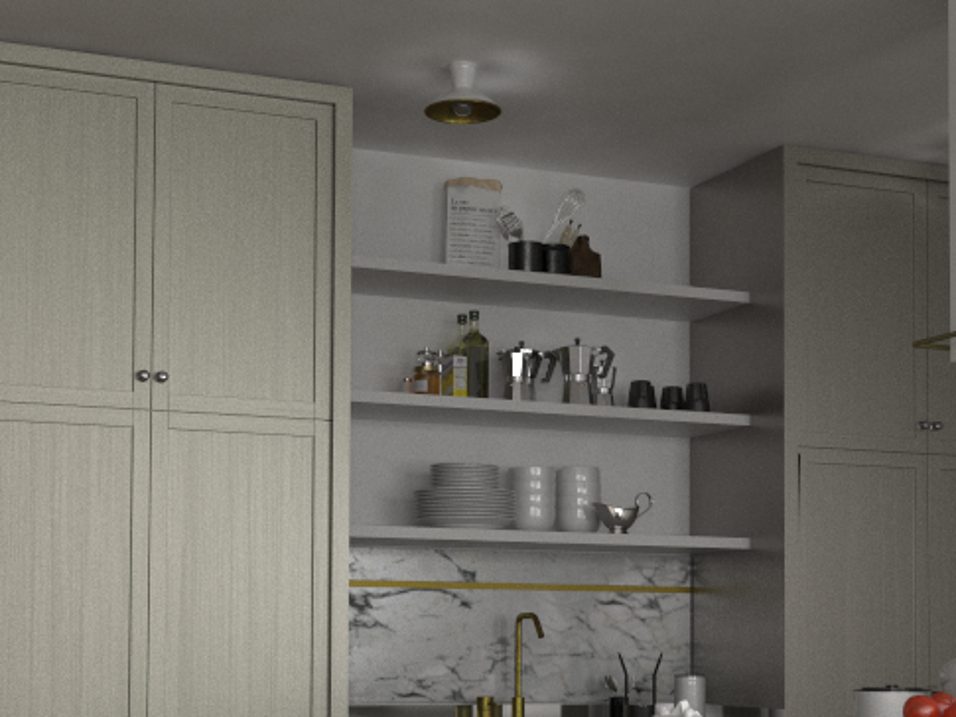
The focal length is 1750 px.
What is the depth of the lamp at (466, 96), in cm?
444.8
